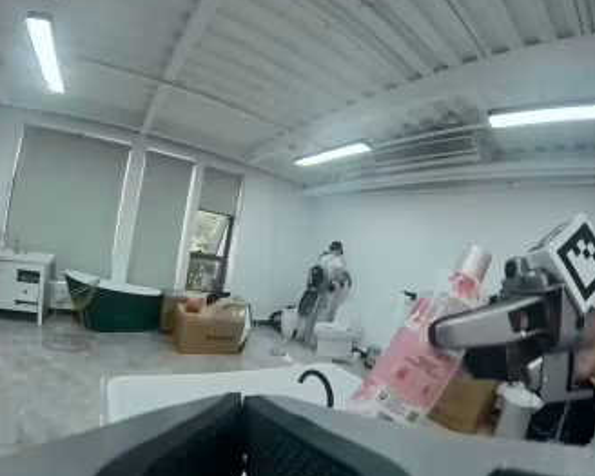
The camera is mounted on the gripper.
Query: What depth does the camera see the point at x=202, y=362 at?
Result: 2643 mm
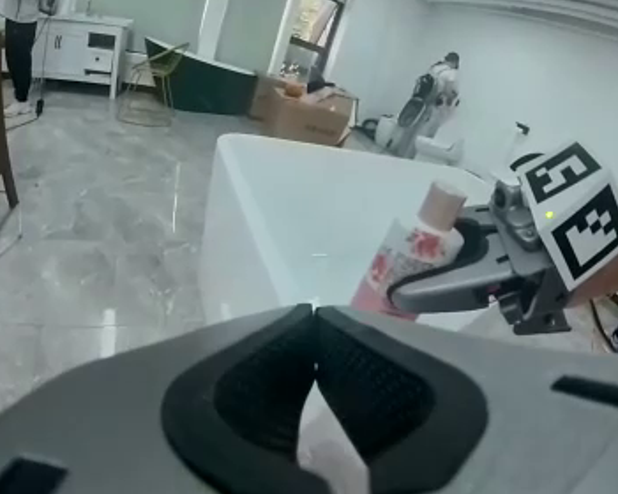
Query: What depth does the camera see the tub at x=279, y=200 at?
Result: 911 mm
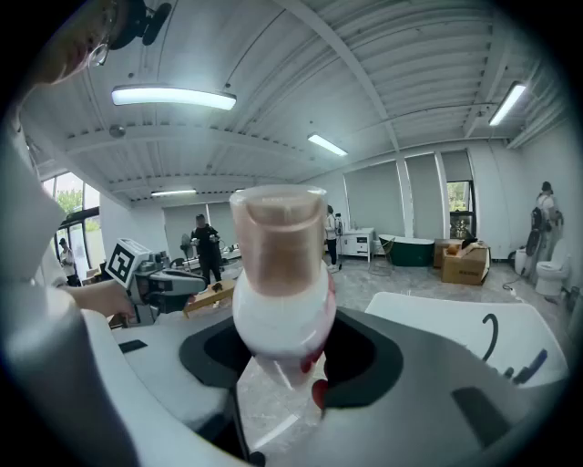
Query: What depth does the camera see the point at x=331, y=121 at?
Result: 1891 mm
